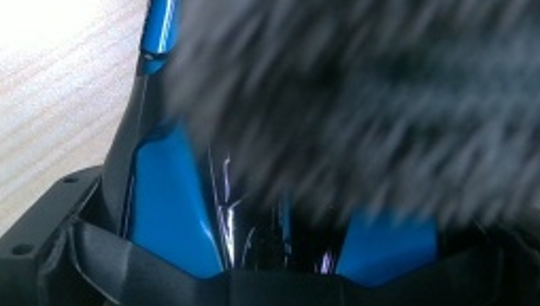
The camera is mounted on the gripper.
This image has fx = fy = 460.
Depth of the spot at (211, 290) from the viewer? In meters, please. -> 0.060 meters.
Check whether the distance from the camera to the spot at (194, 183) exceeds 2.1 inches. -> Yes.
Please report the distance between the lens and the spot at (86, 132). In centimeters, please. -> 11.8 centimeters.
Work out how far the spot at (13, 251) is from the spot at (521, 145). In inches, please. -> 2.9 inches.
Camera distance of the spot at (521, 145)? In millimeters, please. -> 71 millimeters.
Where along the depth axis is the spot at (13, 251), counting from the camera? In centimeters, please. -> 6.0 centimeters.
